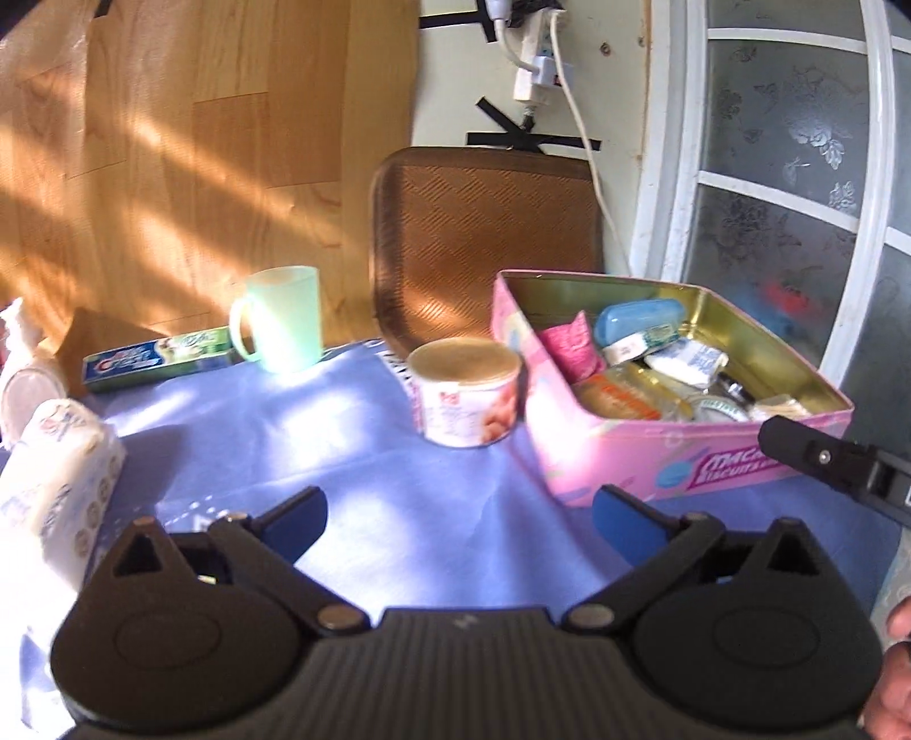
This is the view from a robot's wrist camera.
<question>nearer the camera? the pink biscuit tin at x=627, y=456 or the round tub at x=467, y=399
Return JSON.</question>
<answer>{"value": "pink biscuit tin"}</answer>
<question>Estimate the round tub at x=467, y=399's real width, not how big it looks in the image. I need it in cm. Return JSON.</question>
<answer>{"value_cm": 7.7}</answer>
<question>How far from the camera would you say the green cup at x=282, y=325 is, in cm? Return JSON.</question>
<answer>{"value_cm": 39.5}</answer>
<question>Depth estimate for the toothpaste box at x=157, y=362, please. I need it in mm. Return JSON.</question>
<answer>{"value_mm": 378}</answer>
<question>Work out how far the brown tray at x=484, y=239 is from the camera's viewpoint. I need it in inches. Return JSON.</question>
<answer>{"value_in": 20.9}</answer>
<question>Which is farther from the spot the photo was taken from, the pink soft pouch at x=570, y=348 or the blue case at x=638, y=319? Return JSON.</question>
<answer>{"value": "blue case"}</answer>
